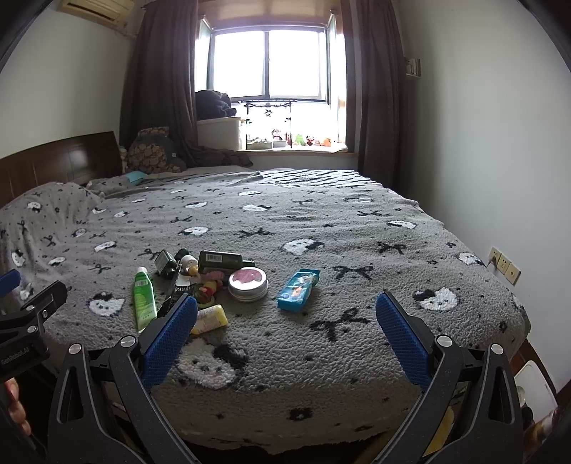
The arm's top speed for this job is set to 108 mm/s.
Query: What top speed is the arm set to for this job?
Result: 108 mm/s
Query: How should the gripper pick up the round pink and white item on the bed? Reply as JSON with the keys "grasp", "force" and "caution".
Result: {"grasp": "close the fingers on opposite sides of the round edge", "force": "gentle", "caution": "avoid knocking the items next to it or snagging the bed cover"}
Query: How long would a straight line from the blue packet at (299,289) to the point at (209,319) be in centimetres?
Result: 15.0
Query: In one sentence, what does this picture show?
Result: It shows a gripper's view of a bedroom, with a handful of small objects spread on a grey patterned bed cover in front of a curtained window.
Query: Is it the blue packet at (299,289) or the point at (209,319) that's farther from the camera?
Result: blue packet
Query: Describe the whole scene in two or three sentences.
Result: A bed with a grey patterned cover fills most of the view, with a small group of mixed items lying on it. Behind it is a bright window with dark curtains, and the walls are pale. Dark gripper parts with blue pads reach in from the bottom of the picture.
